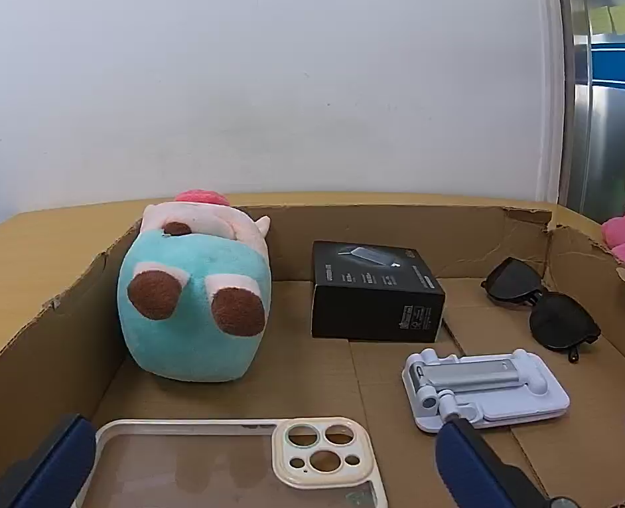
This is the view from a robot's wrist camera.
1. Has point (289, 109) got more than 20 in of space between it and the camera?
yep
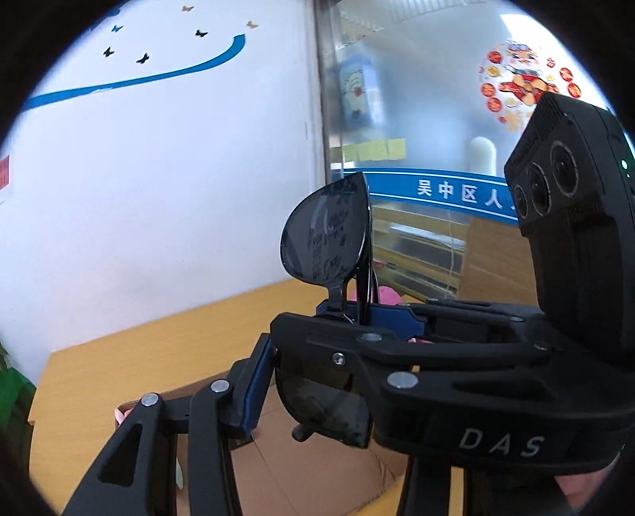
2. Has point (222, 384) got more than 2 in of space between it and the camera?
yep
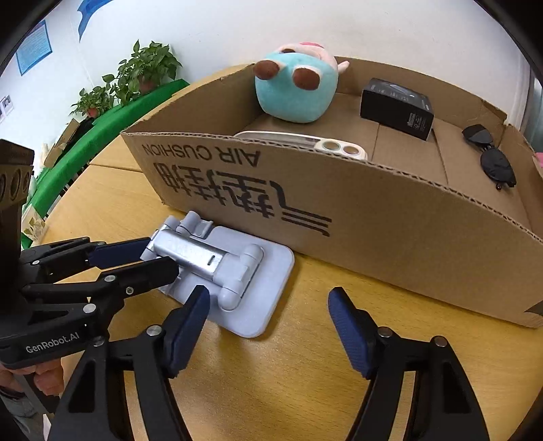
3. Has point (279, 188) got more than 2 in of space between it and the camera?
yep
